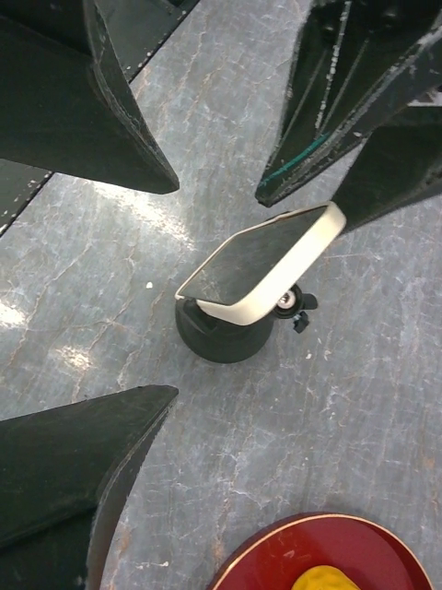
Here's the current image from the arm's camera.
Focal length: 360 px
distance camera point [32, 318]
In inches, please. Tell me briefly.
Point [32, 318] lies at roughly 14.2 inches from the camera.
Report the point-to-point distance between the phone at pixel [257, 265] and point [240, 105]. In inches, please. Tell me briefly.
The Euclidean distance from the phone at pixel [257, 265] to point [240, 105] measures 13.7 inches.
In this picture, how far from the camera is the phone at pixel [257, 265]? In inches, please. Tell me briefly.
The distance between the lens and the phone at pixel [257, 265] is 6.8 inches.
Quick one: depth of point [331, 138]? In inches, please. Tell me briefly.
From the lens, point [331, 138] is about 5.5 inches away.
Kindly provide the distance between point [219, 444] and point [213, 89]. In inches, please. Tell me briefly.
In the real scene, point [219, 444] and point [213, 89] are separated by 16.4 inches, point to point.
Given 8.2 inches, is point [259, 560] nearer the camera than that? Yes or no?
No.
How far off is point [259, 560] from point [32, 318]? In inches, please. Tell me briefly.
The estimated distance from point [259, 560] to point [32, 318] is 13.8 inches.
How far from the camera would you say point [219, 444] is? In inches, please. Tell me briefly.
In camera coordinates, point [219, 444] has a depth of 15.4 inches.
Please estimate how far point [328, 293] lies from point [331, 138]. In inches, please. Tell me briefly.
The Euclidean distance from point [328, 293] to point [331, 138] measures 12.7 inches.
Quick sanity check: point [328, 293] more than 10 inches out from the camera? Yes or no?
Yes.
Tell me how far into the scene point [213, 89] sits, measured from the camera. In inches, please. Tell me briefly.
The camera sees point [213, 89] at a depth of 17.2 inches.
